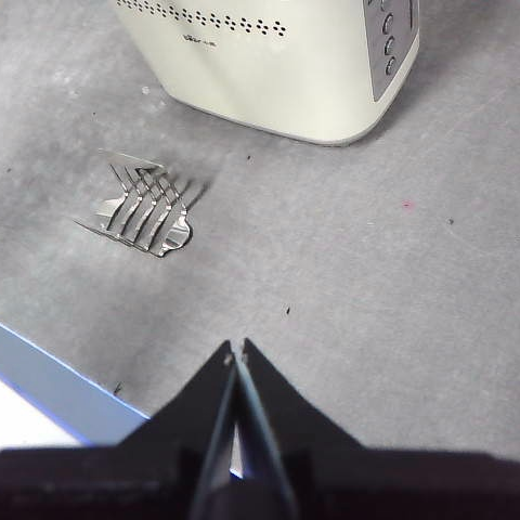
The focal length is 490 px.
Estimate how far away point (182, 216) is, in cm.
47.6
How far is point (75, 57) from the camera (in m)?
0.63
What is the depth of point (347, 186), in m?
0.43
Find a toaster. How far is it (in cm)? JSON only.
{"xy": [311, 70], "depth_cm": 35.9}
